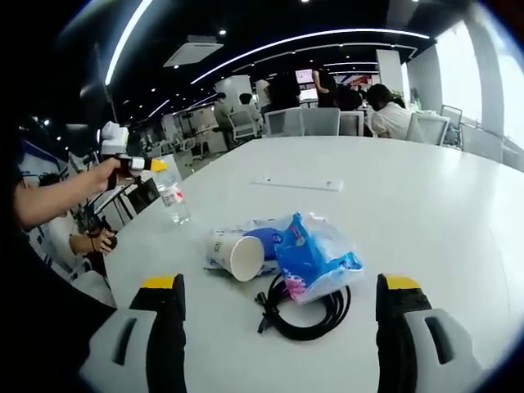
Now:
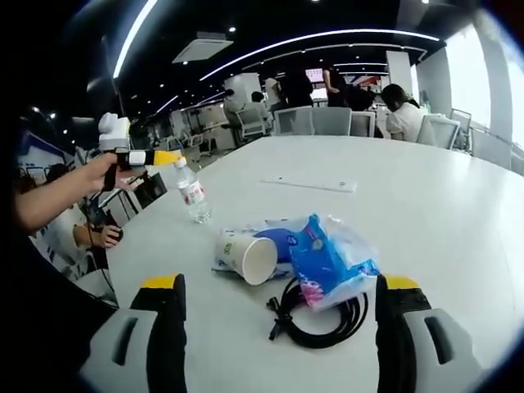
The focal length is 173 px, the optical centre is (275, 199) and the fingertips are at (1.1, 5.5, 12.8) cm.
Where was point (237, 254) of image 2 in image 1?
[226, 252]
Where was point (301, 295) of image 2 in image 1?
[286, 290]
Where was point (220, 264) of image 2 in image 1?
[212, 263]
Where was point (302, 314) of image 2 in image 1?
[288, 308]
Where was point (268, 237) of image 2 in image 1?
[255, 235]
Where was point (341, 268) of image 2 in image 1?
[320, 262]
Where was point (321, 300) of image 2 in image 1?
[303, 293]
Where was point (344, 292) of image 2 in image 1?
[325, 285]
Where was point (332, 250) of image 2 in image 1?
[312, 245]
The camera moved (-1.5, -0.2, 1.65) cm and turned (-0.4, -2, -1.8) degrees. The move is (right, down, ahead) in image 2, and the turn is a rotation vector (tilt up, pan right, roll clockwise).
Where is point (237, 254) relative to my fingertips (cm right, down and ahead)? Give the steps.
In image 1: (226, 252)
Lens distortion: small
Without the rotation = (226, 252) rotated by (0.4, 2, 1.8) degrees = (231, 249)
Disparity in x = 231 - 237 = -6 px, too small to triangulate
Depth by eye ≈ 22.7 cm
Right of the camera ≈ -5.2 cm
Down from the camera ≈ 7.5 cm
From the fingertips = (right, down, depth) - fingertips = (-5.2, 7.5, 22.7) - (1.1, 5.5, 12.8) = (-6.3, 2.0, 9.9) cm
Is that point where the fingertips would close? no
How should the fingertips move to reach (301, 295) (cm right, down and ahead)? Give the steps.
In image 1: (286, 290)
Lens distortion: too large to triangulate
Depth by eye ≈ 21.5 cm
Right of the camera ≈ 3.7 cm
Down from the camera ≈ 13.5 cm
From the fingertips = (right, down, depth) - fingertips = (3.7, 13.5, 21.5) - (1.1, 5.5, 12.8) = (2.6, 8.0, 8.7) cm
Is that point where the fingertips would close? no
